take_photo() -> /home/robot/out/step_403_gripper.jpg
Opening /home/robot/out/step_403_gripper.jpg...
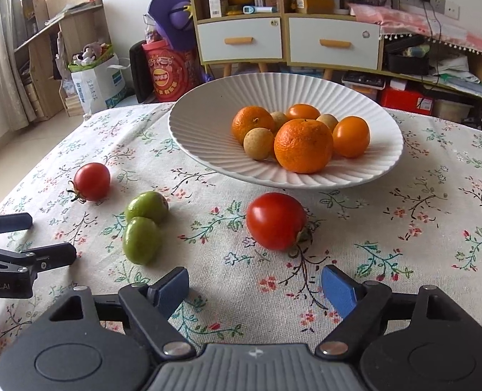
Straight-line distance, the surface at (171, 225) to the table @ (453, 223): 22.0 cm.
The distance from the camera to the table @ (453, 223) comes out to 15.7 cm.
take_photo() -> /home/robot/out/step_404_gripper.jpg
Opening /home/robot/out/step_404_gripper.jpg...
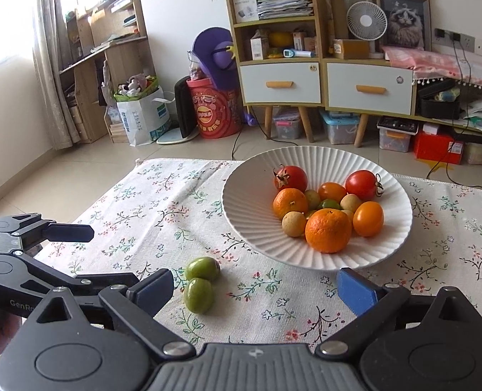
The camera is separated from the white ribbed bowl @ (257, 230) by 25.4 cm.
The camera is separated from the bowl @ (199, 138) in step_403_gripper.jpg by 21.1 cm.
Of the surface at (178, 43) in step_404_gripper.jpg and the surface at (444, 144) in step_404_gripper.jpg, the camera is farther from the surface at (178, 43) in step_404_gripper.jpg.
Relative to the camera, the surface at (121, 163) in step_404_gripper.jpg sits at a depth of 145.8 cm.
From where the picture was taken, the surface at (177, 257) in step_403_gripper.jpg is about 17.3 cm away.
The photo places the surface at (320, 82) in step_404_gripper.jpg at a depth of 99.5 cm.
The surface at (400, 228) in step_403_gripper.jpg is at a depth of 16.5 cm.
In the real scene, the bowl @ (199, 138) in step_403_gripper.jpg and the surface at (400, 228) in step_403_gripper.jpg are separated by 16.9 cm, point to point.
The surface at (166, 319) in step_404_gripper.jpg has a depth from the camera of 22.4 cm.
